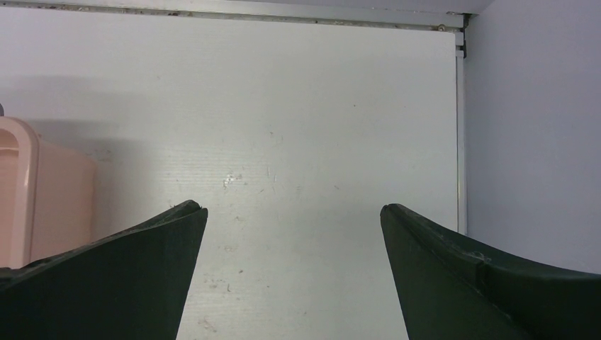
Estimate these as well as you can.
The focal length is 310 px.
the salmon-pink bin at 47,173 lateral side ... left
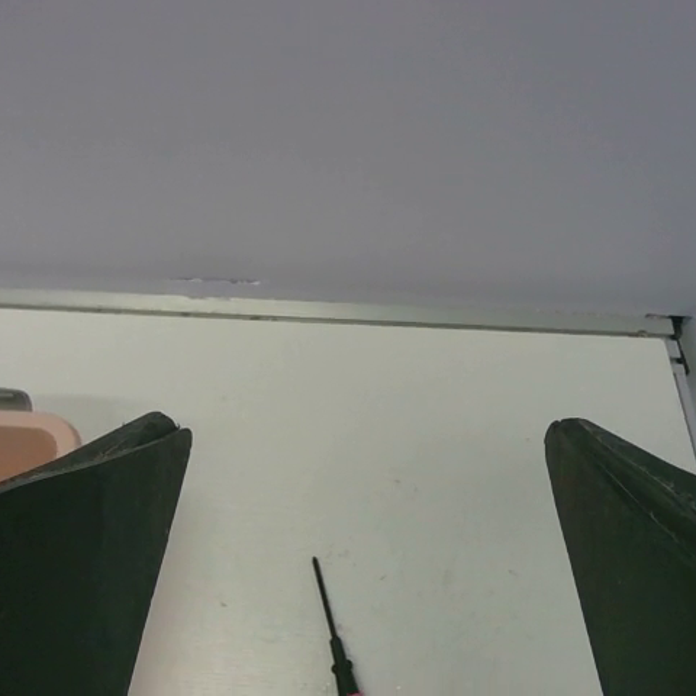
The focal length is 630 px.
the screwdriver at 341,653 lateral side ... left
